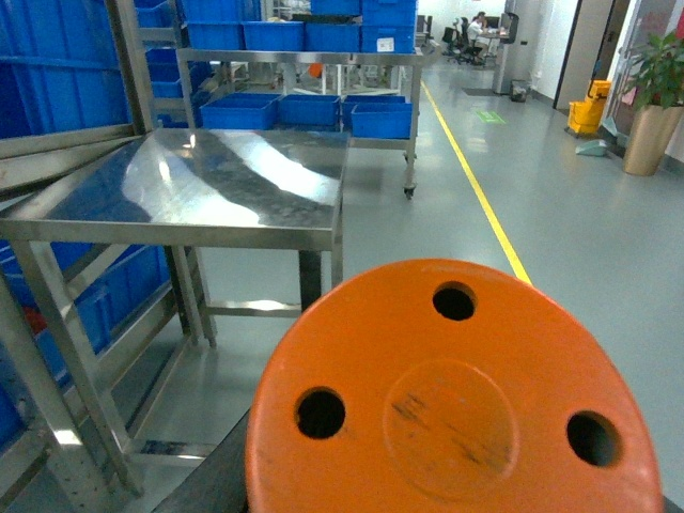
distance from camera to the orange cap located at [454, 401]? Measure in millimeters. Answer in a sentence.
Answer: The depth of the orange cap located at [454, 401] is 69 mm.
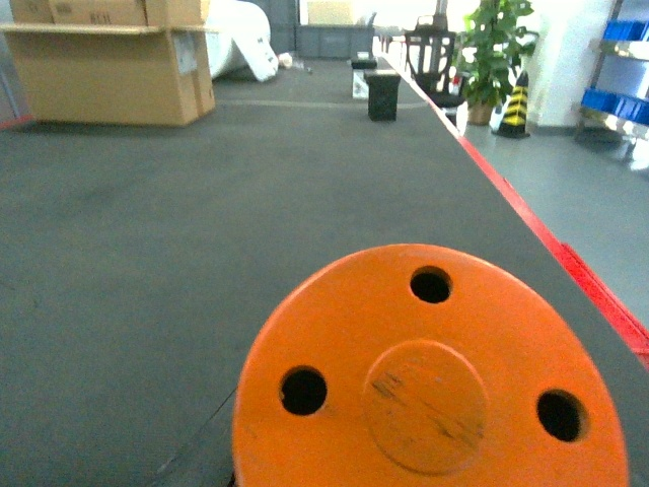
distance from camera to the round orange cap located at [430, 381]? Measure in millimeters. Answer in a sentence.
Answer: The depth of the round orange cap located at [430, 381] is 73 mm.
